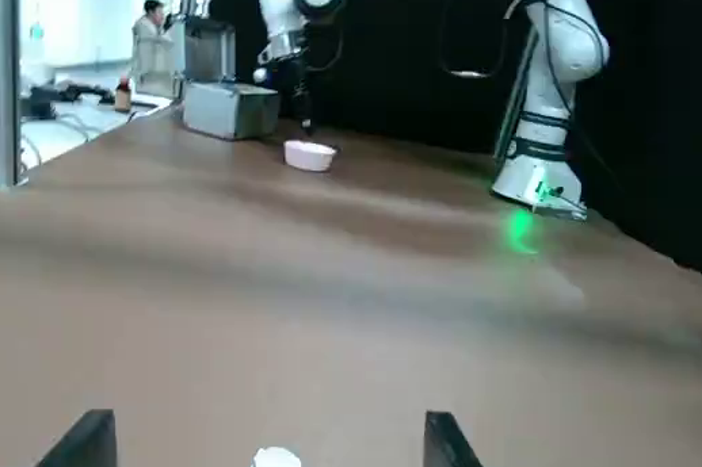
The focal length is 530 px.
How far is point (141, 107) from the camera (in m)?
1.605
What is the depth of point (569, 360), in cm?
56.2
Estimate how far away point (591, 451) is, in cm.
42.6
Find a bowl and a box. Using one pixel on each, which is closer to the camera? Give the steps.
Bowl: at (306, 156), depth ≈ 117.1 cm
Box: at (228, 111), depth ≈ 132.3 cm
Compare the depths: 117.1 < 132.3
Closer to the camera: bowl
